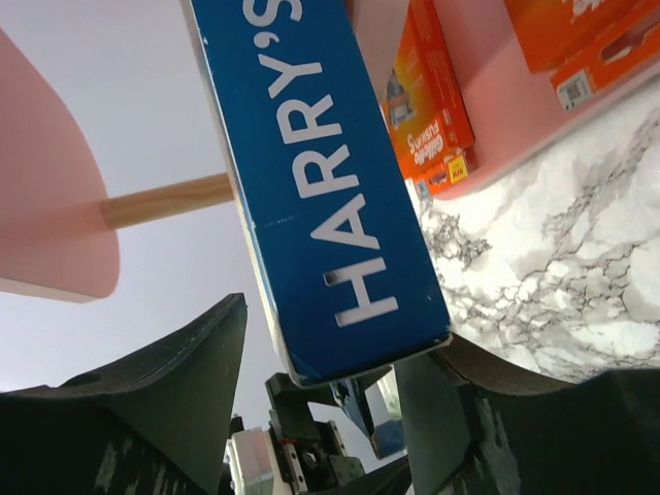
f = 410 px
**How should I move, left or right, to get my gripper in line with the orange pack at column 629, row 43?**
right

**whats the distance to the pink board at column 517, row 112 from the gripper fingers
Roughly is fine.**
9 in

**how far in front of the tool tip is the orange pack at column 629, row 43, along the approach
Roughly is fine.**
4 in

